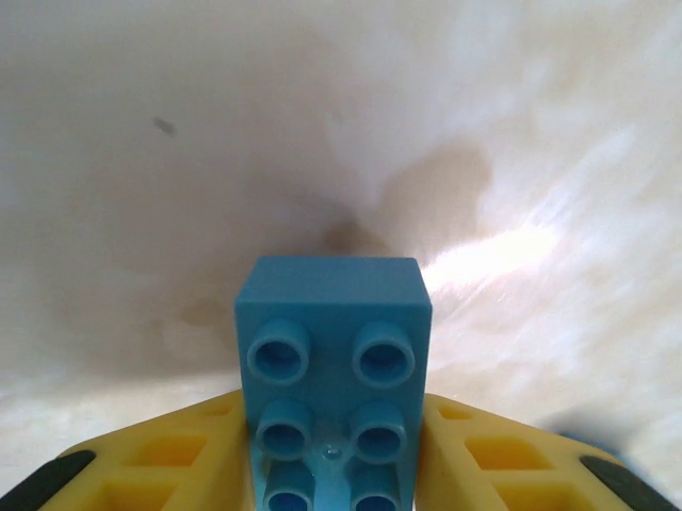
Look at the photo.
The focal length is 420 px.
1. Can you tell me whether the surface at (41, 439) or the surface at (78, 465) is closer to the camera? Reply in plain English.
Between the surface at (41, 439) and the surface at (78, 465), the one more in the foreground is the surface at (78, 465).
2. What depth does the camera see the surface at (638, 135) at? Reply in plain English.
Looking through the camera, the surface at (638, 135) is about 93 millimetres away.
3. Range to the surface at (363, 439)? Reply in plain English.
Looking through the camera, the surface at (363, 439) is about 73 millimetres away.
4. How far is the surface at (256, 221) from me, looking through this camera? Reply in plain English.
The camera is separated from the surface at (256, 221) by 88 millimetres.
5. Estimate the true distance between the surface at (76, 438) and the surface at (78, 465). Reply in plain English.
A straight line from the surface at (76, 438) to the surface at (78, 465) would be 54 millimetres long.
6. Is the surface at (76, 438) out past 70 millimetres from the camera? True or false?
True.
7. How far is the surface at (450, 270) from the surface at (256, 221)? Reply in plain English.
The estimated distance from the surface at (256, 221) to the surface at (450, 270) is 47 millimetres.
